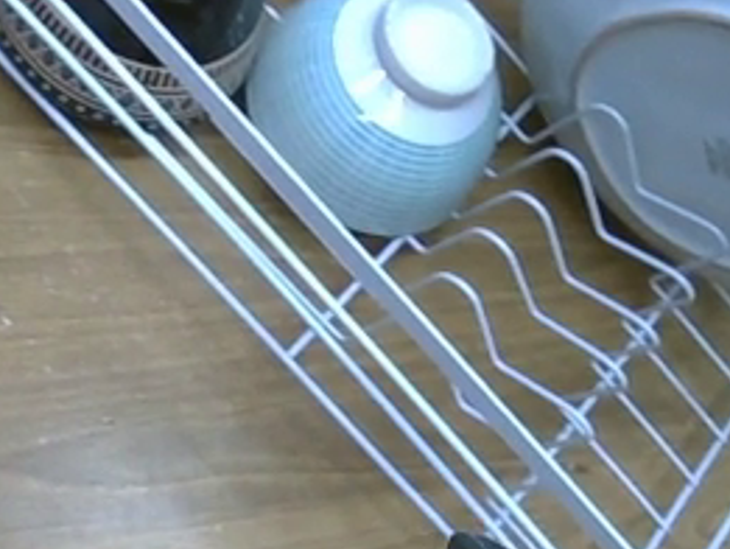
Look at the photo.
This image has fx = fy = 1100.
Looking at this photo, what's the depth of point (x=639, y=121)?
a) 46.9 centimetres
b) 5.1 centimetres
c) 10.7 centimetres
d) 22.5 centimetres
-> a
Find the real distance, not the image one, between point (x=639, y=121) and point (x=597, y=138).
a) 4.2 centimetres
b) 2.4 centimetres
c) 7.3 centimetres
d) 12.6 centimetres
-> b
Could you estimate how far point (x=4, y=116) is from the camera?
a) 42.3 centimetres
b) 25.3 centimetres
-> a
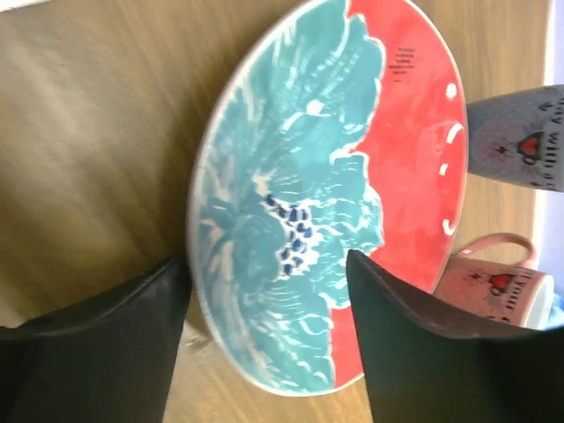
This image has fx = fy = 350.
Looking at this photo, what's the depth of point (x=6, y=152)?
a) 47.0 centimetres
b) 22.4 centimetres
c) 10.6 centimetres
-> c
Find the real distance, not the image one, between point (x=6, y=152) and point (x=353, y=228).
a) 16.6 centimetres
b) 11.4 centimetres
-> a
Could you estimate how far point (x=323, y=180) is from the camera?
a) 5.9 centimetres
b) 18.2 centimetres
c) 10.3 centimetres
d) 32.1 centimetres
-> b
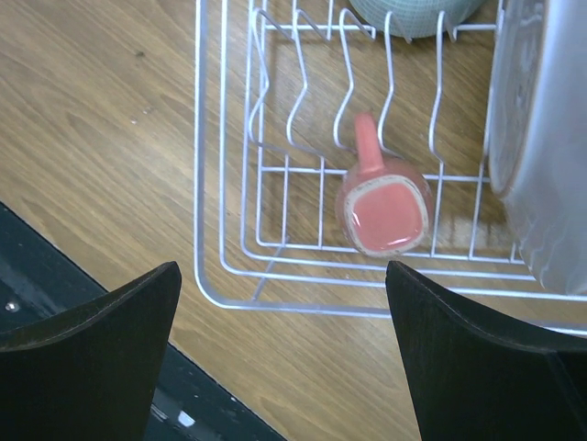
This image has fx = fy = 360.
Looking at this photo, what's the depth of point (x=236, y=314)?
a) 78.4 centimetres
b) 21.8 centimetres
c) 51.1 centimetres
d) 33.4 centimetres
-> d
Find the real distance, not the image one, between point (x=195, y=208) and point (x=264, y=352).
a) 18.5 centimetres
b) 8.5 centimetres
c) 87.1 centimetres
d) 40.1 centimetres
-> a
Could you estimate how far point (x=280, y=93) is from the camera?
a) 102.5 centimetres
b) 30.0 centimetres
c) 45.2 centimetres
d) 68.1 centimetres
-> b
